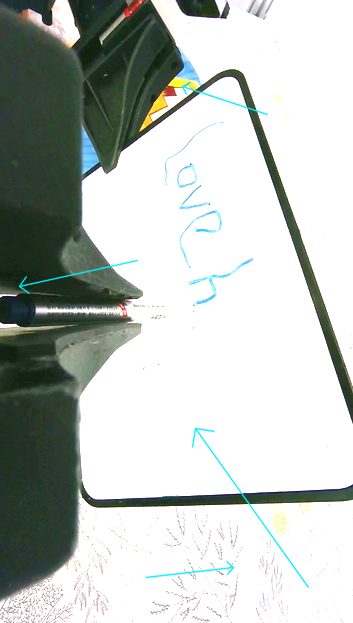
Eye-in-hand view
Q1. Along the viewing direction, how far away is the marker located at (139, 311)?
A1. 5.5 inches

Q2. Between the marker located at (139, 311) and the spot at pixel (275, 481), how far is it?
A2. 4.6 inches

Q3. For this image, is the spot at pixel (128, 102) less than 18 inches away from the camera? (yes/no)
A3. Yes

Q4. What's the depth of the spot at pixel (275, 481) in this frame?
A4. 6.7 inches

